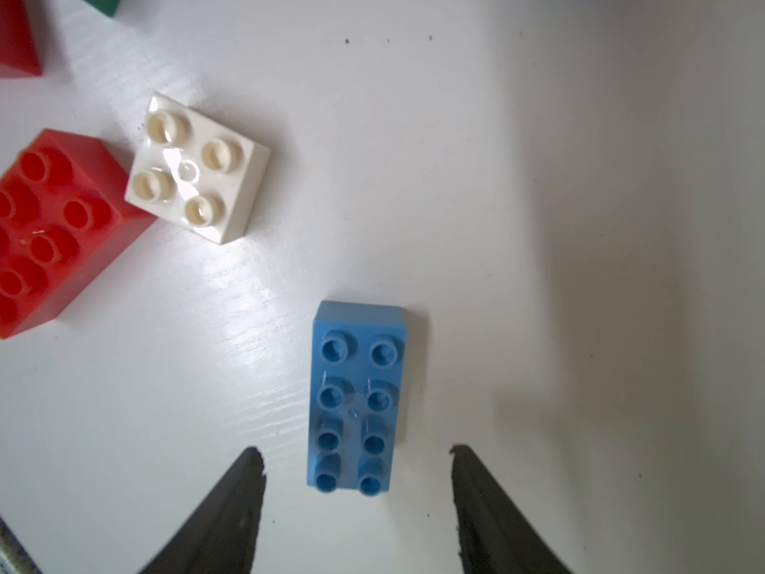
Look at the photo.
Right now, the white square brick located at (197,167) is 0.095 metres from the gripper tips.
